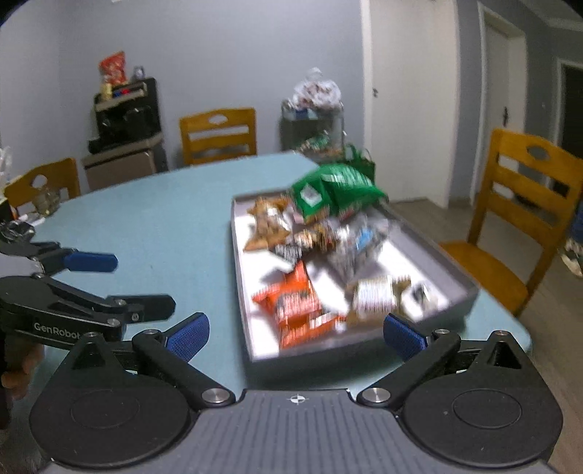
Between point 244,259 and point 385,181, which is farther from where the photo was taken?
point 385,181

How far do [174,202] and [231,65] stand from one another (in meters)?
1.240

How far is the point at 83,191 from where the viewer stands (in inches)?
52.84

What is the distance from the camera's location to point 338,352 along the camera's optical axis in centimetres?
16.8

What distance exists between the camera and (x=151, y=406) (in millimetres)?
45

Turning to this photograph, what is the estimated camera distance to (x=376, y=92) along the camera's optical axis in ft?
5.354

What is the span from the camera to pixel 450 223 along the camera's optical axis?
1935 millimetres

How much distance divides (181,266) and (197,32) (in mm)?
1554

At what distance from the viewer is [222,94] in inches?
53.28

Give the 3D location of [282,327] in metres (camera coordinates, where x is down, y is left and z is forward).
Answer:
(0.060, 0.011, 0.202)

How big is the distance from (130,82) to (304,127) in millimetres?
1084

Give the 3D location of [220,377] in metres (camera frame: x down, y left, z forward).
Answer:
(0.097, 0.058, 0.183)

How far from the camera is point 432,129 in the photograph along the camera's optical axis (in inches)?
76.22

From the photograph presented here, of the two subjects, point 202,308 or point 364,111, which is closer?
point 202,308

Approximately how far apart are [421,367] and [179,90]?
1.689 m

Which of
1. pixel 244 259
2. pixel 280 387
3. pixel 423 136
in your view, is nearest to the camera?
pixel 280 387

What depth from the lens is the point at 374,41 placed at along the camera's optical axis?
4.653ft

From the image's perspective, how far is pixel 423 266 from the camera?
0.870ft

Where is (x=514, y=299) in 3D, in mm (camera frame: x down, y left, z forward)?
(158, -681, 638)

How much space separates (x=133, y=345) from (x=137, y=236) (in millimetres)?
381

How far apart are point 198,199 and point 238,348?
374 mm

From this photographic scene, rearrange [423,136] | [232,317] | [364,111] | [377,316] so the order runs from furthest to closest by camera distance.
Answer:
[423,136]
[364,111]
[232,317]
[377,316]

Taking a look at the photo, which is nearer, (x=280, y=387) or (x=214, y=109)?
(x=280, y=387)
